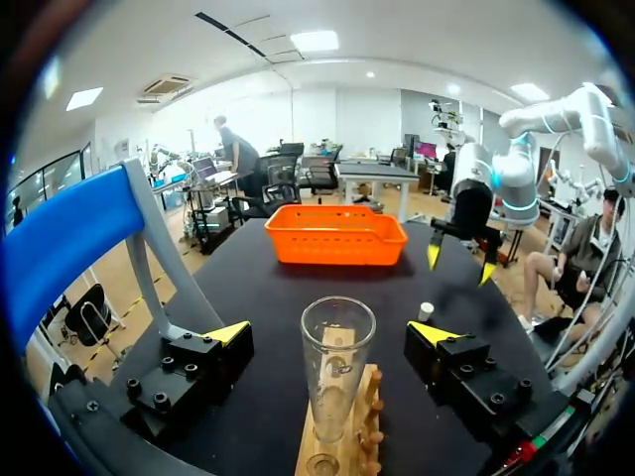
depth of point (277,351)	0.9 ft
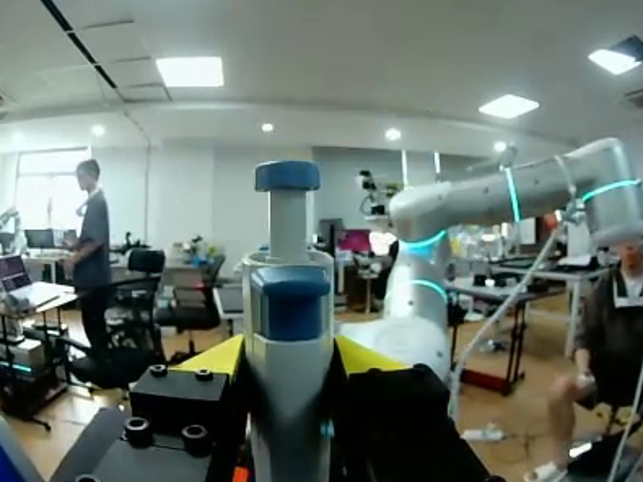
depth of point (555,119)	13.4 ft
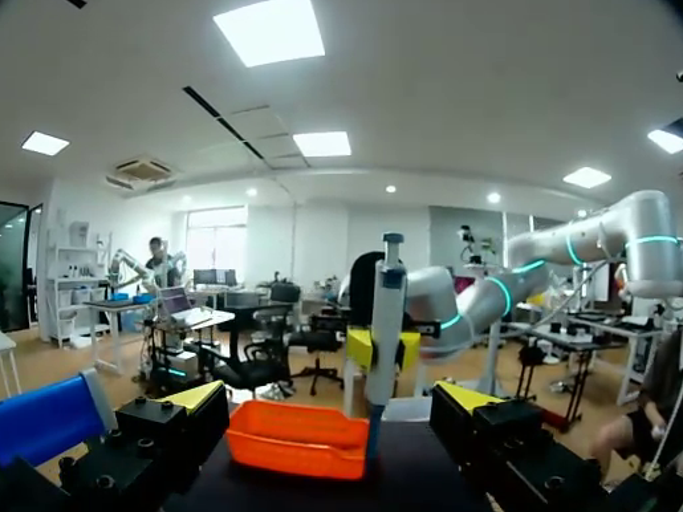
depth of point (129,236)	13.7 ft
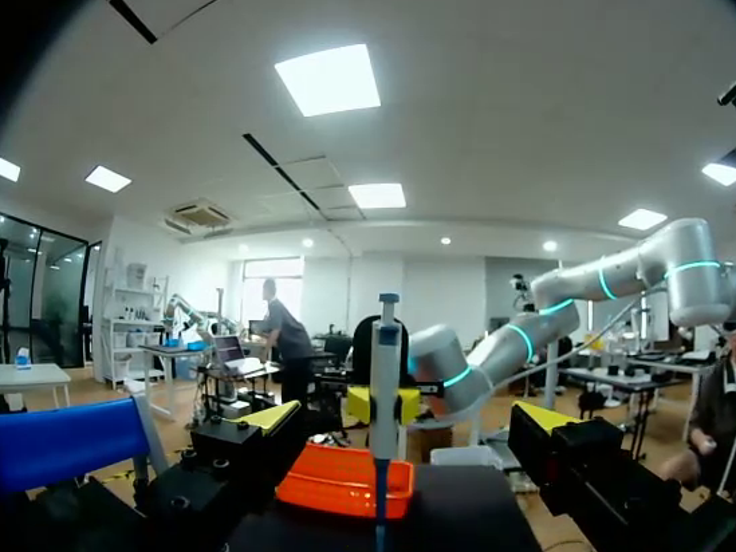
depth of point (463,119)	6.1 ft
